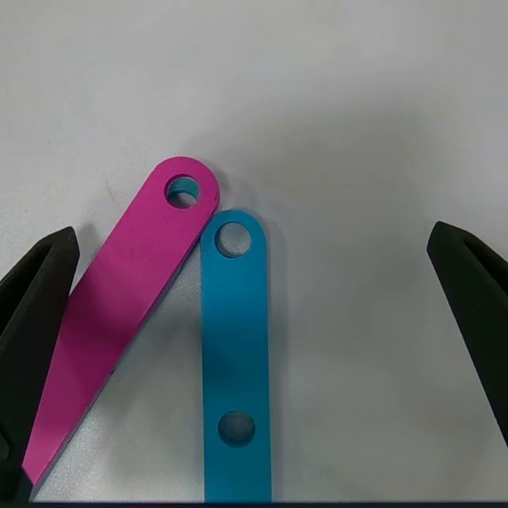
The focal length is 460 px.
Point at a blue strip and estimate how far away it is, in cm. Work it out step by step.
Position in the image: (234, 276)
Endpoints: (202, 357), (268, 355)
Apparent span = √((268 - 202)² + (357 - 355)²) = 66 px
Actual span ≈ 1.8 cm
Distance from the camera = focal length × actual span / apparent span = 460 × 1.8 / 66 = 12.5 cm
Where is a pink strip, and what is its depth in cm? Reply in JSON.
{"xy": [147, 248], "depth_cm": 12.4}
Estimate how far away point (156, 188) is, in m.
0.125
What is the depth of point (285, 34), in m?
0.140
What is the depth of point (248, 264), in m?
0.127
